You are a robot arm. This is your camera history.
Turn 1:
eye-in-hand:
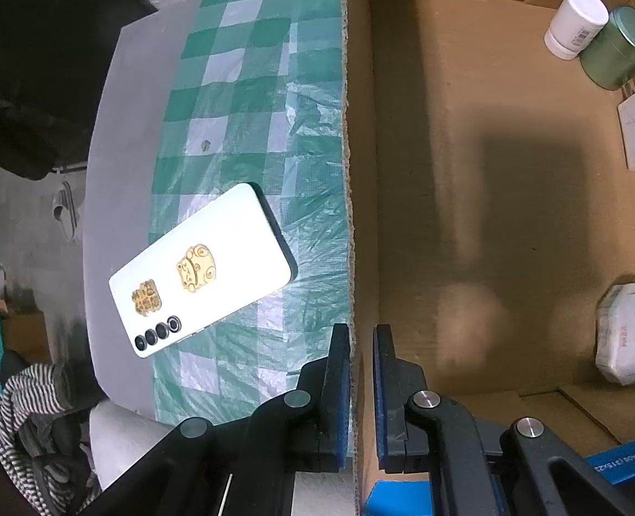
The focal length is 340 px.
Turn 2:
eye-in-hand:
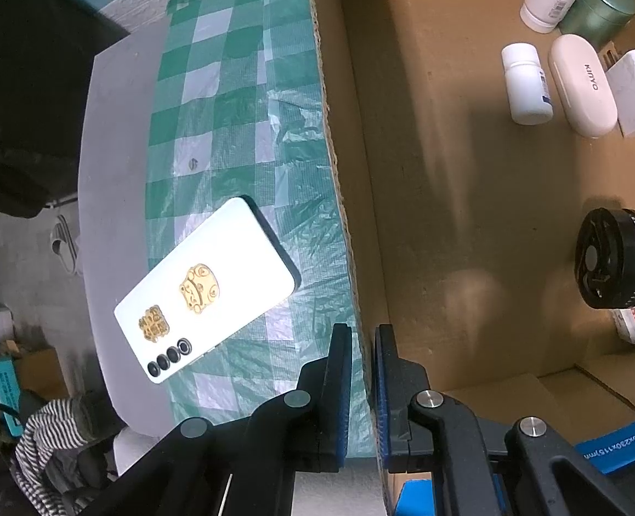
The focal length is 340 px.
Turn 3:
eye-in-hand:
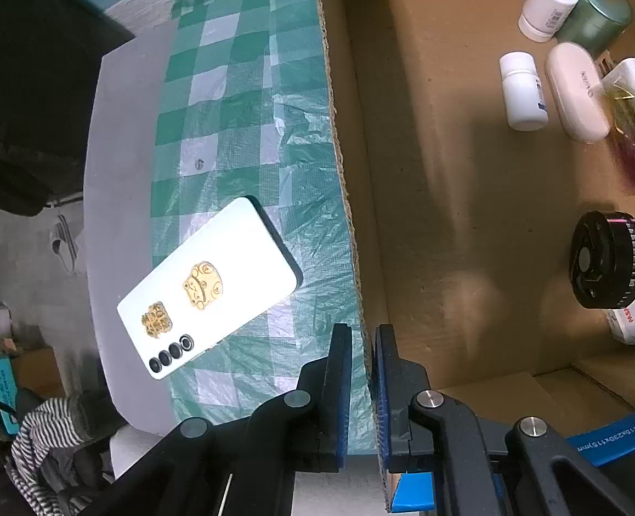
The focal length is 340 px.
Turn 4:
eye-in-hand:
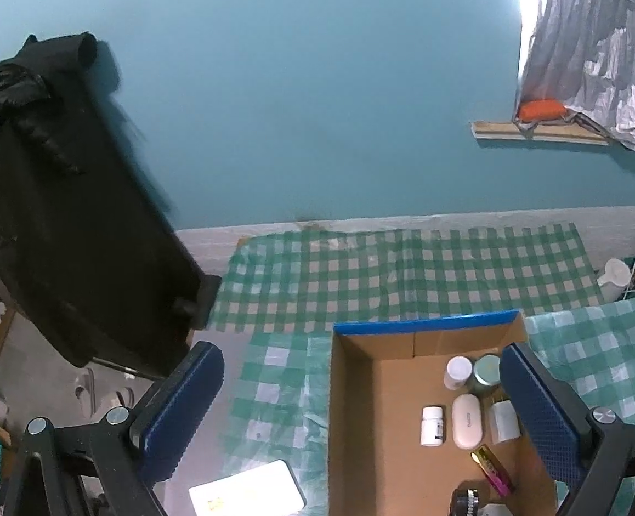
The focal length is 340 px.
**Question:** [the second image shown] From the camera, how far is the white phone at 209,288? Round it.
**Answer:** Around 22 cm.

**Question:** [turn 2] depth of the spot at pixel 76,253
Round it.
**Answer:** Estimated at 117 cm.

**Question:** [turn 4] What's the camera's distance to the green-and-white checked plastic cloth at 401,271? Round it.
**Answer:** The green-and-white checked plastic cloth at 401,271 sits about 91 cm away.

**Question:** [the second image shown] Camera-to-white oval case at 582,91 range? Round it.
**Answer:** That's 14 cm.

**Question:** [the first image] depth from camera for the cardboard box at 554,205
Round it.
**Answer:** Roughly 17 cm.

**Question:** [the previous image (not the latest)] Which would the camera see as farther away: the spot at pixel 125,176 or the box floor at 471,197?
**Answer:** The spot at pixel 125,176 is further.

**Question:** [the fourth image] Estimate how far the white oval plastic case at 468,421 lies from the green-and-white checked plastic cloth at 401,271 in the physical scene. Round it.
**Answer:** That's roughly 59 cm.

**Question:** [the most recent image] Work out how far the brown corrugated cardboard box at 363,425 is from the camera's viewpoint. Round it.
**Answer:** It's roughly 40 cm from the lens.

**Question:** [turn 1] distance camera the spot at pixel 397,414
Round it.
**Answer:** About 7 cm from the camera.

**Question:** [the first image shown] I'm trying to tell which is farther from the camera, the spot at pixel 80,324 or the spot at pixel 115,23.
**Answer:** The spot at pixel 80,324 is further.

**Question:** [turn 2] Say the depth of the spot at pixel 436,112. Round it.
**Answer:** I'd estimate 19 cm.

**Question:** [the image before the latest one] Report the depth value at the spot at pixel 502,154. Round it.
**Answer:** Around 19 cm.

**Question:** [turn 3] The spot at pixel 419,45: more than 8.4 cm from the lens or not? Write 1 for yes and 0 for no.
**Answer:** 1

